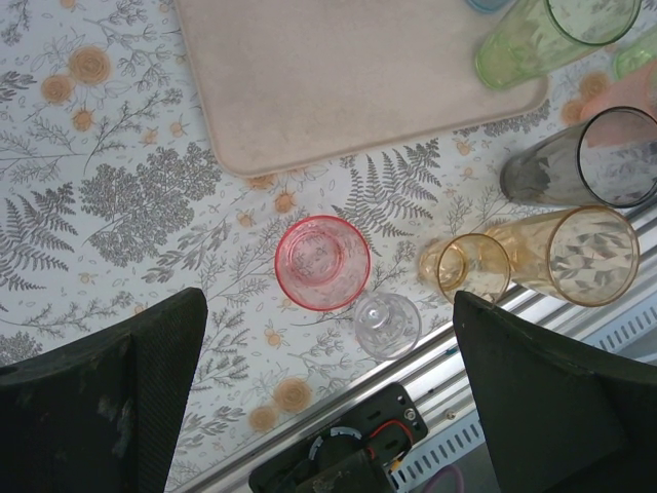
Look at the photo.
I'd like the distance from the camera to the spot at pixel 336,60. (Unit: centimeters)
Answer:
I'd say 43.2 cm.
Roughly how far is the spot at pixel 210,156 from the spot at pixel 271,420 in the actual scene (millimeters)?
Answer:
It's about 293 mm.
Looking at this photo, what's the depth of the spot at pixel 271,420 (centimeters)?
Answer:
It's 44.1 cm away.
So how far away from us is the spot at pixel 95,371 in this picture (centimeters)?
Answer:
Estimated at 7.9 cm.
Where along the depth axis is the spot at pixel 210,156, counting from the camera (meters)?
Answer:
0.424 m.
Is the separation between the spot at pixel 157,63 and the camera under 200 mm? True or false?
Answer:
false
